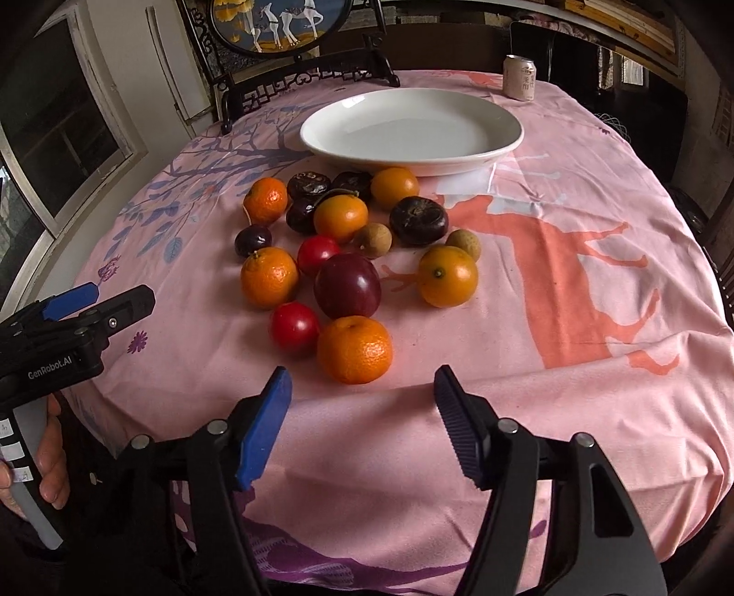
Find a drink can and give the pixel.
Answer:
(519, 77)

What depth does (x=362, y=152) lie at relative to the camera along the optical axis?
0.899 feet

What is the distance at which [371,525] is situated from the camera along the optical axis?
93 mm

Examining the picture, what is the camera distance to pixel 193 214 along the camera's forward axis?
284 mm

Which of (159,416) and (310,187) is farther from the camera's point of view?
(310,187)

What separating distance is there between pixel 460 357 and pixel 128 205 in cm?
58.8

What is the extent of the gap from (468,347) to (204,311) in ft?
0.610

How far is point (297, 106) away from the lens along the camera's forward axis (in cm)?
44.4

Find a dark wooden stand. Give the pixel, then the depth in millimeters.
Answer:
[303, 69], 452 millimeters

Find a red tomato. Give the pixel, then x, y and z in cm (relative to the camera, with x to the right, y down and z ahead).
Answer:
(294, 327), at (-3.6, 1.4, 14.4)

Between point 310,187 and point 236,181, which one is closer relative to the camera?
point 310,187

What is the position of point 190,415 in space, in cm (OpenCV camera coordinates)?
(-8.7, 5.9, 11.4)

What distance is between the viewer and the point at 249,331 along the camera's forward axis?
0.175 meters

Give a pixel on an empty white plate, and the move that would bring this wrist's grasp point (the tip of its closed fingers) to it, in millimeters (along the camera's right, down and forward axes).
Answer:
(413, 133), offset (59, -233, 161)

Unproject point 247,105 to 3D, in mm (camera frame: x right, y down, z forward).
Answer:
(-265, -445, 495)

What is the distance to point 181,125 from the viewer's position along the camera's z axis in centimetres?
105.4

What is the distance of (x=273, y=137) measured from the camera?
1.232 ft

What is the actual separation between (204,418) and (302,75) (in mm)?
657

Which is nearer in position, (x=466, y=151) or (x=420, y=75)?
(x=466, y=151)

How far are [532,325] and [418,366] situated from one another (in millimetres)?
74

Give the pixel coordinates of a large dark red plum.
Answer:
(347, 285)

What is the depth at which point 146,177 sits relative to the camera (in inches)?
37.43
